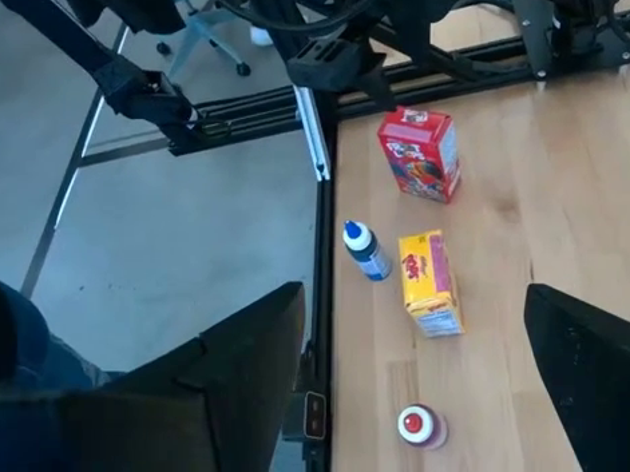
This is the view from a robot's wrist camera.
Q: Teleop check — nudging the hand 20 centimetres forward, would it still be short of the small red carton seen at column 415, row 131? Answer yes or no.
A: Yes.
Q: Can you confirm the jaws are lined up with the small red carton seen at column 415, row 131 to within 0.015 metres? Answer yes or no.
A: No.
